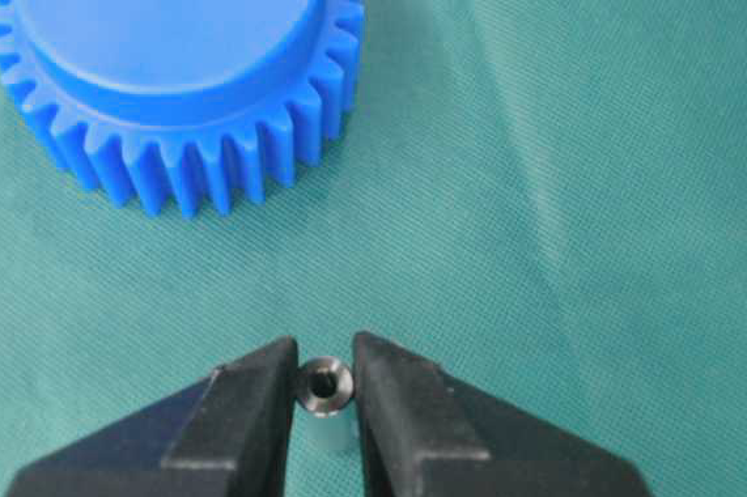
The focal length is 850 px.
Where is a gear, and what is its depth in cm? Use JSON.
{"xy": [185, 101], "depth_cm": 18.1}
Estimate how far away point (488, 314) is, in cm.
20.2
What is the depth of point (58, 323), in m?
0.20
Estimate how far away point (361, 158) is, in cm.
21.4
